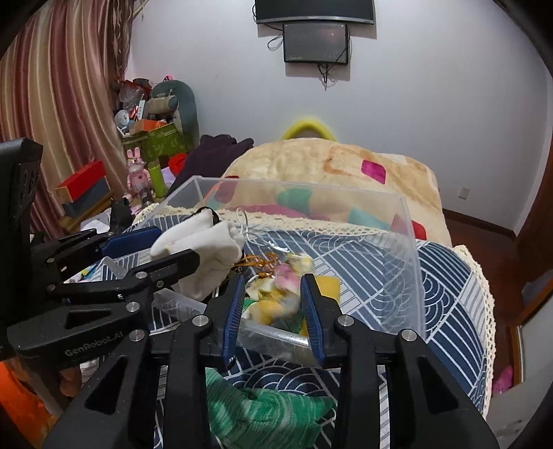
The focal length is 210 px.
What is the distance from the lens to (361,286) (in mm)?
195

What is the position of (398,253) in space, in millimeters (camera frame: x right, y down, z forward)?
(116, 22, 168)

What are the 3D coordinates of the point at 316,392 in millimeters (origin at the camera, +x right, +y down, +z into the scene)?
(36, 125, 126)

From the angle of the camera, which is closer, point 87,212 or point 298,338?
point 298,338

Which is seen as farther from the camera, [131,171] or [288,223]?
[131,171]

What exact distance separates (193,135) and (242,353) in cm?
176.1

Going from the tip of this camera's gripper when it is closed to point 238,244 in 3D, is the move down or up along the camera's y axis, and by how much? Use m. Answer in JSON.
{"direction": "up", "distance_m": 0.023}

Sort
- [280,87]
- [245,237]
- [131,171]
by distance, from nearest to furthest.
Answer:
1. [245,237]
2. [131,171]
3. [280,87]

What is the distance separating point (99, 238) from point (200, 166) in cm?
61.1

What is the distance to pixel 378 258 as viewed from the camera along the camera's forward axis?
21.7 centimetres

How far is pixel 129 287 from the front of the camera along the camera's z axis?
0.297 feet

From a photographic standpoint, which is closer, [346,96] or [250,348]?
[250,348]

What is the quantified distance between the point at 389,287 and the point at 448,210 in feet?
5.545

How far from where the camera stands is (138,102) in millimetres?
1304

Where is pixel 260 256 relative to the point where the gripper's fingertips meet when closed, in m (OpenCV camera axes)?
(-0.012, -0.006, 0.113)

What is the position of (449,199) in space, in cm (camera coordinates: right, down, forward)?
(137.9, -22.6, 120.4)

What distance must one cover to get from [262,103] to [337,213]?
137.5 cm

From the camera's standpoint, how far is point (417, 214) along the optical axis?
471mm

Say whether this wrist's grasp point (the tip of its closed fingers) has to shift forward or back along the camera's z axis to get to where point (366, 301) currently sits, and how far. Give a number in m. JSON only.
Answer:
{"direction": "forward", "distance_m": 0.051}

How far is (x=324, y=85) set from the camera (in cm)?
109.8

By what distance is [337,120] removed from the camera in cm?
122.2

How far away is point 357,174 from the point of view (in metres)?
0.562

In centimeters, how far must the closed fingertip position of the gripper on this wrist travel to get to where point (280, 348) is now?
4.2

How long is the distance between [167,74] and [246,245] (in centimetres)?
187.8

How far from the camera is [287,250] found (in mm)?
245

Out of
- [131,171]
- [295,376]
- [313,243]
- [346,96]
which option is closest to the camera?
[295,376]

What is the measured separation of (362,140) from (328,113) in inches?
11.34
